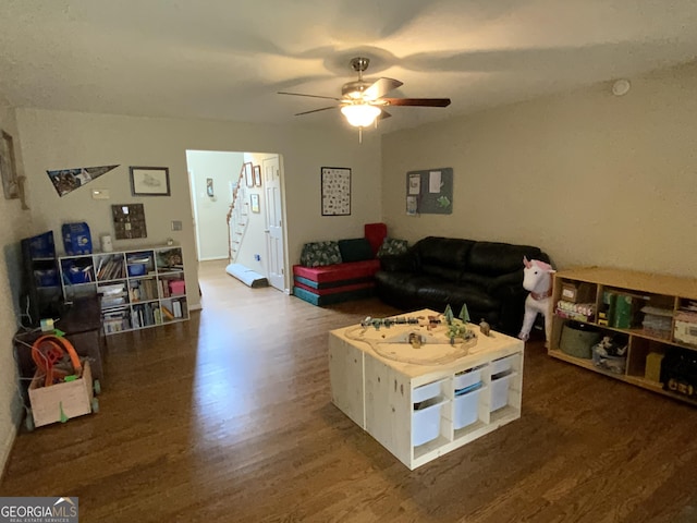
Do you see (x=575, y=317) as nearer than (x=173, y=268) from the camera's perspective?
Yes

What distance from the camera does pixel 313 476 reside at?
6.66ft

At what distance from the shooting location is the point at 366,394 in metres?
2.34

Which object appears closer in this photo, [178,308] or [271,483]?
[271,483]

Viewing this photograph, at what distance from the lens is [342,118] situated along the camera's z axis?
4.83m

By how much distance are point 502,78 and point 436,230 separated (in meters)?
2.40

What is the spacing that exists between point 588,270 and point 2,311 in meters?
4.54

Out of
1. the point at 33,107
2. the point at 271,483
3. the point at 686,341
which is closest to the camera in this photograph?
the point at 271,483

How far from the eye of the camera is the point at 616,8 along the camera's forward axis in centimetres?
204

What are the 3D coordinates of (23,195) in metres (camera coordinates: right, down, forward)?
(-3.15, -0.64, 3.71)

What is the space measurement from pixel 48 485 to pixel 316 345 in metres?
2.21

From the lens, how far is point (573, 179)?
3.76 meters

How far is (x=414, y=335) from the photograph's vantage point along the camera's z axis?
7.71 feet

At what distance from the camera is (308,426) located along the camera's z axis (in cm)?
247

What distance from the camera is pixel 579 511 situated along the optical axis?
5.79ft

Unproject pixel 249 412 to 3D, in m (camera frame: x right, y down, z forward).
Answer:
(-0.68, 1.04, 2.64)

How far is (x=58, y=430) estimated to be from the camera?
2480 mm

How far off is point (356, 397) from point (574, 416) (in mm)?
1438

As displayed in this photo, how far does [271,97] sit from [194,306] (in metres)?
2.89

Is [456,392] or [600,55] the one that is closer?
[456,392]

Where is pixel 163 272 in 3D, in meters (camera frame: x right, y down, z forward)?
(-2.17, 0.13, 4.51)

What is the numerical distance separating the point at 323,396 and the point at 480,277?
2.48 metres

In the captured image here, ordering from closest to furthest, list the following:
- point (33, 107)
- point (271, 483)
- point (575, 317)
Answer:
point (271, 483) → point (575, 317) → point (33, 107)
